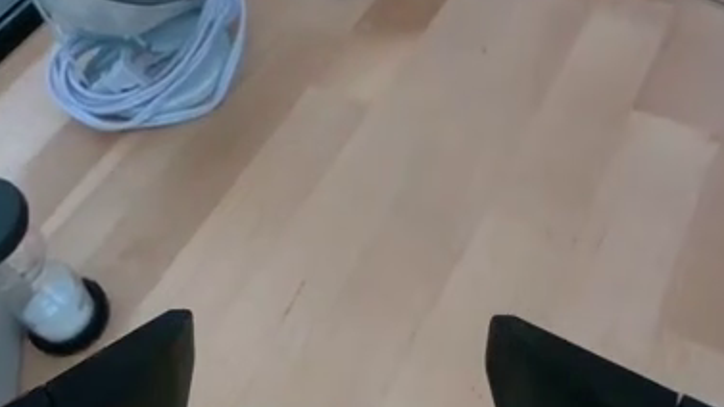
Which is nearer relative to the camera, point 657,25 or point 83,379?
point 83,379

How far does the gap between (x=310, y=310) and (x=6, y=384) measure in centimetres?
16.0

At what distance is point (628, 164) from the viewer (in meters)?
0.37

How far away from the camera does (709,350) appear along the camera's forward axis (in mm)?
303

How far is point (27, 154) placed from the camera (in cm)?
40.0

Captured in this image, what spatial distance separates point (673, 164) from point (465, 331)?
15.4 centimetres

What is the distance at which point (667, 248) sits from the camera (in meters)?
0.34

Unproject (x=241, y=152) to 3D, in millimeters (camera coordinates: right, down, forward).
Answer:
(-77, -32, 389)

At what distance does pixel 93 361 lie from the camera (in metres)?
0.08

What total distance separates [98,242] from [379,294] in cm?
16.9

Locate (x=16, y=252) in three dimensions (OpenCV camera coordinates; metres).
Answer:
(-0.148, 0.021, 0.249)

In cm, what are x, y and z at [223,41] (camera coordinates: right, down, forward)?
(-9.4, -10.9, 41.4)

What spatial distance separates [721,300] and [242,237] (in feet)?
0.79

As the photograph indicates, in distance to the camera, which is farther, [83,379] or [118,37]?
[118,37]

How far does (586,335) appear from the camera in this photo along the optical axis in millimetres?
309

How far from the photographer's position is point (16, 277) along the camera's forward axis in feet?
0.86

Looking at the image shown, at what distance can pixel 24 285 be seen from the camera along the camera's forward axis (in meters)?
0.28

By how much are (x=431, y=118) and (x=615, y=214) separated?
11.8 cm

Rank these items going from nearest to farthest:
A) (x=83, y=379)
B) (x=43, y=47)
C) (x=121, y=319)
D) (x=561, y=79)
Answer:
1. (x=83, y=379)
2. (x=121, y=319)
3. (x=561, y=79)
4. (x=43, y=47)

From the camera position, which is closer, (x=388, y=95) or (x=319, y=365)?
(x=319, y=365)

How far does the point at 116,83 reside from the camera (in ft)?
1.28

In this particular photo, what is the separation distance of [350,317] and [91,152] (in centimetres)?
21.2

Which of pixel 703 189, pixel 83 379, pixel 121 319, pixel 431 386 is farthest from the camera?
pixel 703 189
